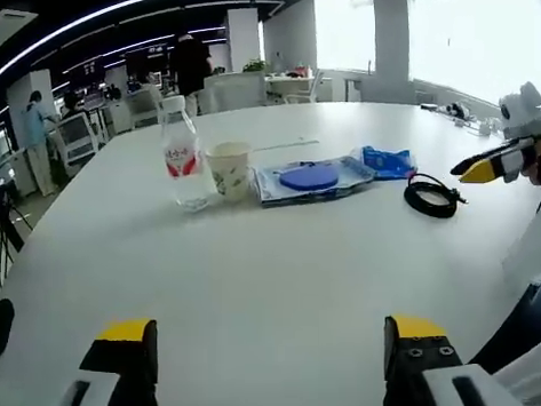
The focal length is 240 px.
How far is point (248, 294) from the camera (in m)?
0.24
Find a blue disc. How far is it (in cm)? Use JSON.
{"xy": [309, 177], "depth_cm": 41.4}
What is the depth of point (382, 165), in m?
0.45
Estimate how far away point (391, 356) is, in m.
0.07
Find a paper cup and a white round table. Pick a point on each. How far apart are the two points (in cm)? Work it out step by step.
Paper cup: pixel (230, 168), depth: about 34.7 cm
White round table: pixel (276, 286), depth: about 24.6 cm
Difference across the image: about 15.7 cm
Depth difference = 34.7 - 24.6 = 10.1 cm
Total distance = sqrt(difference across the image^2 + depth difference^2) = sqrt(15.7^2 + 10.1^2) = 18.7 cm
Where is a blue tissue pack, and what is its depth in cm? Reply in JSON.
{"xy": [386, 159], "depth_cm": 45.3}
